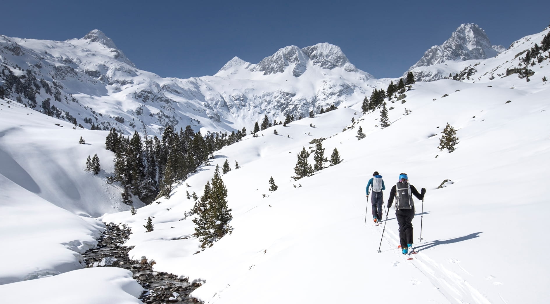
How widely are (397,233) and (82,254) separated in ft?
112

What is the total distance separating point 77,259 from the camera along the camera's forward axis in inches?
961

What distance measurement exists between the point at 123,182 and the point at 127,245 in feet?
148

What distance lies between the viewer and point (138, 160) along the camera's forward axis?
7969 centimetres

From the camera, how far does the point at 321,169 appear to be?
44315 mm

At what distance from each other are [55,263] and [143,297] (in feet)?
34.1

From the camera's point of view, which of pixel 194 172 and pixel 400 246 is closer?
pixel 400 246

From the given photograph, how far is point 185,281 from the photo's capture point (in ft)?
64.8

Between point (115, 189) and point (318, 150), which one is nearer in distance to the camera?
point (318, 150)

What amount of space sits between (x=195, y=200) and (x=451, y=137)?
153 feet

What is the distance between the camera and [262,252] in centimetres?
1519

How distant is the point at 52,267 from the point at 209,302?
17198 millimetres

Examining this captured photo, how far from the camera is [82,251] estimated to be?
29172 millimetres

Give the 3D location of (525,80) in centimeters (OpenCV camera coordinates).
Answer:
(7266, -2061, 7122)

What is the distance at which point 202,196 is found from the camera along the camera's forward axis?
104 feet

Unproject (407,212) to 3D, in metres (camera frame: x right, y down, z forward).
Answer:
(4.63, 2.13, 8.59)

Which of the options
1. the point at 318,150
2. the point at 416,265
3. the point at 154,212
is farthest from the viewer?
the point at 154,212

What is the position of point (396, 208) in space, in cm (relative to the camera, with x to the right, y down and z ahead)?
(441, 205, 893)

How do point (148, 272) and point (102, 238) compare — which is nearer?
point (148, 272)

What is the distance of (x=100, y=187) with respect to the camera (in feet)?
223

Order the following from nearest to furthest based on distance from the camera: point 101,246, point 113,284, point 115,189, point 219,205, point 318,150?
point 113,284 → point 219,205 → point 101,246 → point 318,150 → point 115,189

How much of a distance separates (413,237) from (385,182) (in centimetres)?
1249

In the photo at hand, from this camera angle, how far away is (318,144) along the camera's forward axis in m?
49.8
